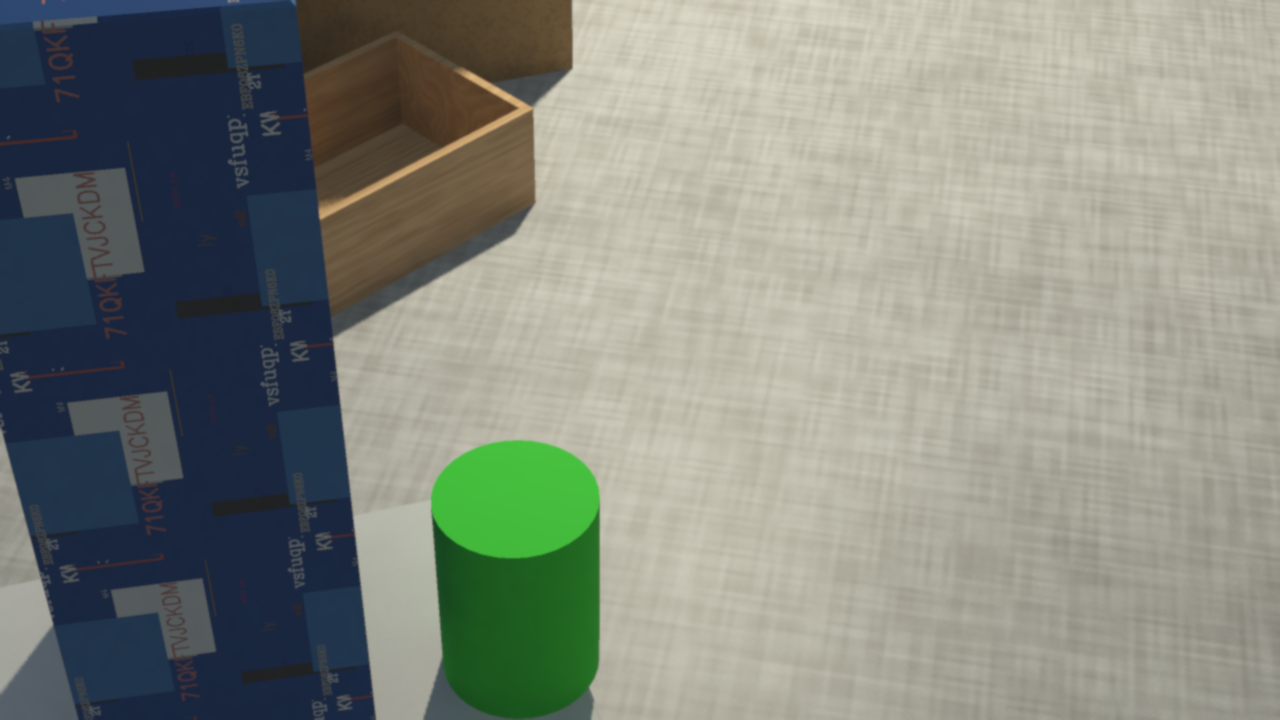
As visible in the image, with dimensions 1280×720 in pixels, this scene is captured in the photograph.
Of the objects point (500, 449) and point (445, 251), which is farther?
point (445, 251)

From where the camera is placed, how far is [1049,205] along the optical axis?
786mm

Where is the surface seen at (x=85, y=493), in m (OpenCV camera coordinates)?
(-0.111, 0.027, 0.387)

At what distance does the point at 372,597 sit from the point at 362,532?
0.077ft

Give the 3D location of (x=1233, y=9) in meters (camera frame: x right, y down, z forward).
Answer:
(0.278, -0.164, 0.910)

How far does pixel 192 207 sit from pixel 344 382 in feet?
1.15

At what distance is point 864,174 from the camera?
31.54 inches

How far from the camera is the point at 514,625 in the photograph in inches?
17.22

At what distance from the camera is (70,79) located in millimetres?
328

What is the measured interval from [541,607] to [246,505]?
7.4cm

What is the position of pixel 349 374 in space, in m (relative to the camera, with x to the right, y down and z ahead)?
(-0.105, 0.005, 0.699)

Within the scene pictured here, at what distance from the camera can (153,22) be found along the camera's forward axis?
1.064 feet

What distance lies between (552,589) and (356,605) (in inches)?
1.72

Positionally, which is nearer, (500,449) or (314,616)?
(314,616)

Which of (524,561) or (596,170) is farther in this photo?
(596,170)

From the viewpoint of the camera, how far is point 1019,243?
0.77 metres

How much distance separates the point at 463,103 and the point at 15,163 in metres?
0.45

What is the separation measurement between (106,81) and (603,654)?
31.4cm

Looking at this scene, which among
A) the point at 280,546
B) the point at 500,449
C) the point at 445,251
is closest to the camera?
the point at 280,546

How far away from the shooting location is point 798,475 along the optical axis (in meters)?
0.66

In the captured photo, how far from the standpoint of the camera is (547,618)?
43.8 cm

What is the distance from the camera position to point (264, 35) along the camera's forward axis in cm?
33.0

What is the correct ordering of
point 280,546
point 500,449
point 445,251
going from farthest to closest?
point 445,251 > point 500,449 > point 280,546
